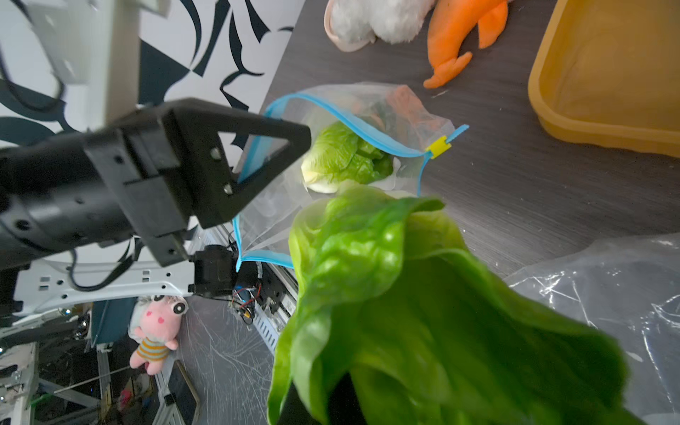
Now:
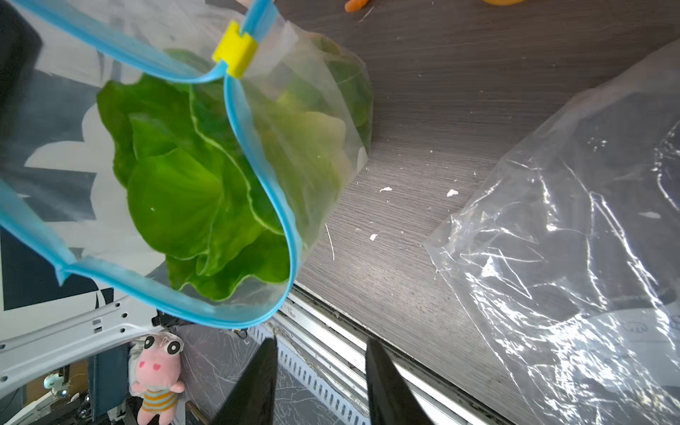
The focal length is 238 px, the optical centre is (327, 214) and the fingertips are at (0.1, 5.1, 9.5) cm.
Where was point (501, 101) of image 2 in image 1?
[536, 214]
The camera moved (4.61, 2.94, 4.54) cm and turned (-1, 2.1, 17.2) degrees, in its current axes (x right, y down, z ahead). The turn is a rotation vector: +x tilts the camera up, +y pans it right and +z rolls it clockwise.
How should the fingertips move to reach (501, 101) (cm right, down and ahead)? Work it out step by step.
Match in image 1: (536, 214)
Lens distortion: small, but non-square pixels can throw off triangulation
Depth by eye ≈ 23.0 cm
Right of the camera ≈ 16.9 cm
Down from the camera ≈ -10.2 cm
Offset = (right, down, depth) - fingertips = (16.9, -10.2, 23.0) - (0.1, 5.1, 9.5) = (16.8, -15.3, 13.5) cm
If I closed now, would that point be between the fingertips? no
